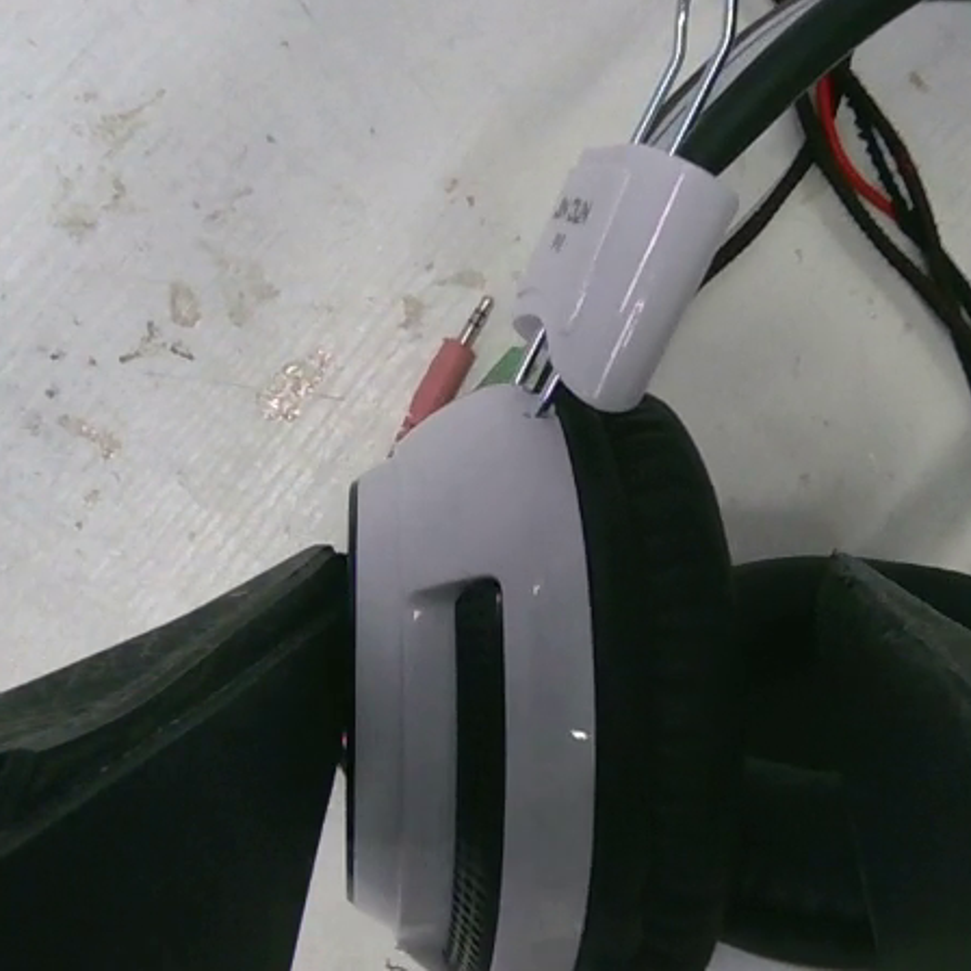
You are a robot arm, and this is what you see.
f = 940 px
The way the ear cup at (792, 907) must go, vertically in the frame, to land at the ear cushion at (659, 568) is up.
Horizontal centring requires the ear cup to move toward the left.
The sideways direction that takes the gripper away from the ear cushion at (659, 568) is left.
